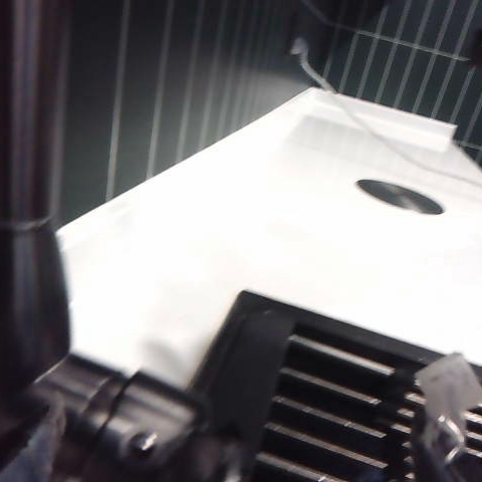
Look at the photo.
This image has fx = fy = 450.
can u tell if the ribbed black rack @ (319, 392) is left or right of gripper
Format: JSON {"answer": "right"}
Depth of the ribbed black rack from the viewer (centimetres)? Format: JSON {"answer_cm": 38}
